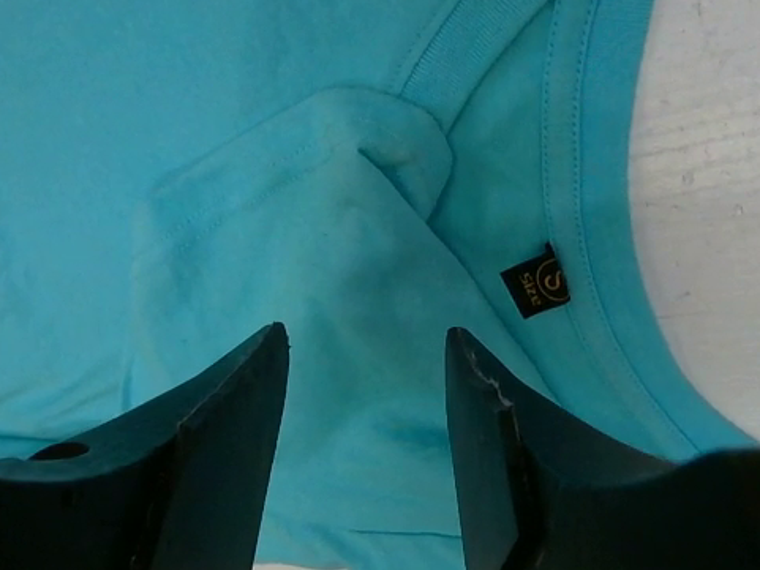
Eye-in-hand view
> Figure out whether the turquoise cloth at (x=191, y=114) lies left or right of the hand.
Going by the photo, left.
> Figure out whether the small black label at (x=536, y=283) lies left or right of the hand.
Going by the photo, right.
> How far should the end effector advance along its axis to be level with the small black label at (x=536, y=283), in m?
Something like 0.031 m.
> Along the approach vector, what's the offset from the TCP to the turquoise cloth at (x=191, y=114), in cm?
7.9 cm.
